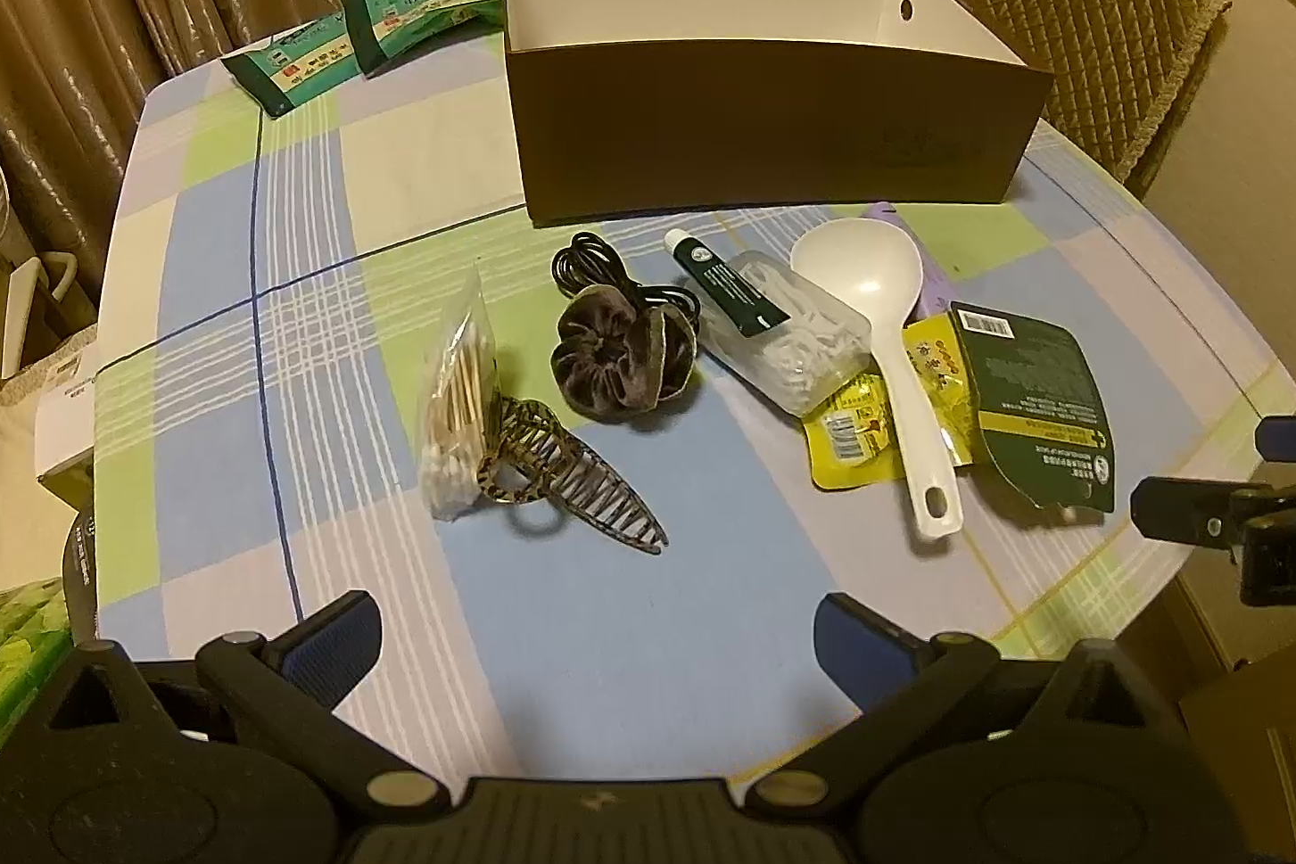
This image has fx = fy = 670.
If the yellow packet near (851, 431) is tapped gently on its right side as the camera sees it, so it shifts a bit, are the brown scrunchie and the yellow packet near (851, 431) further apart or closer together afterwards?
closer together
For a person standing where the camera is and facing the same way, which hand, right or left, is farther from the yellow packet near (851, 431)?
left
